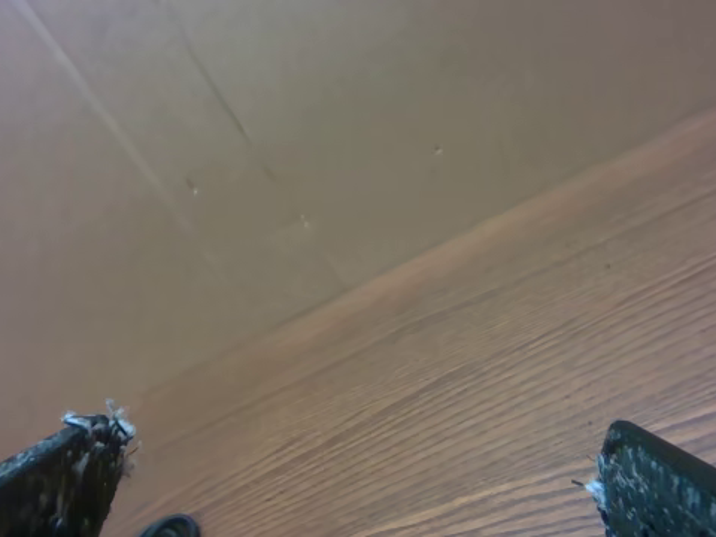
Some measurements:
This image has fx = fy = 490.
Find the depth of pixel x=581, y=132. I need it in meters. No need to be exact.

0.56m

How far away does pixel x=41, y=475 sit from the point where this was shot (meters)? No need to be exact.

0.07m

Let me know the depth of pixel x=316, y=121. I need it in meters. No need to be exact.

0.58m

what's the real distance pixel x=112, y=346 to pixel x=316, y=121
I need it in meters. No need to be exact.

0.46m

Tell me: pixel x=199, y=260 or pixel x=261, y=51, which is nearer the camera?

pixel x=261, y=51

